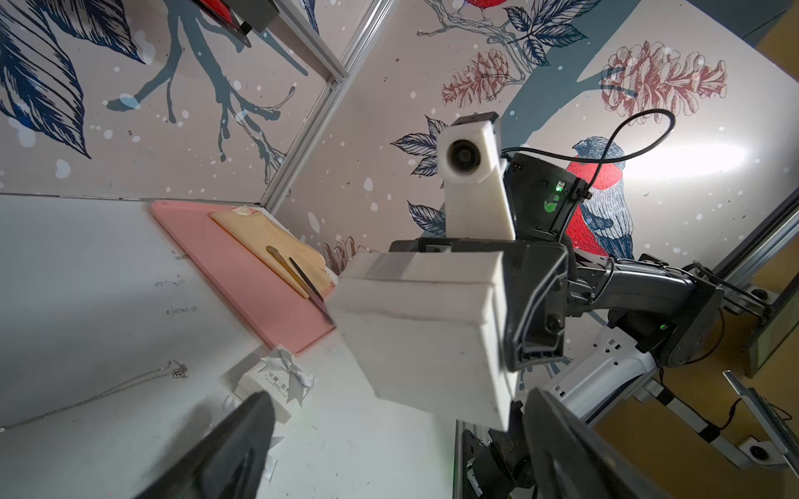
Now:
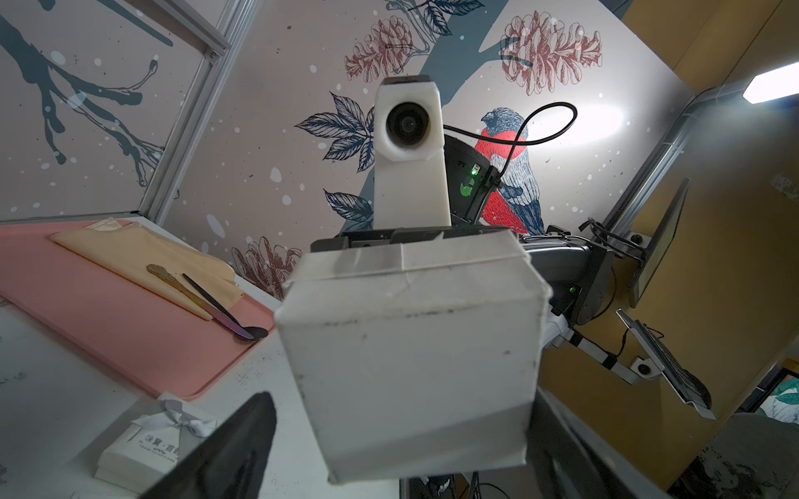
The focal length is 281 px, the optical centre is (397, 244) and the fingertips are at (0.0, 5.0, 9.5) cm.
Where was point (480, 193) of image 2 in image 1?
[566, 204]
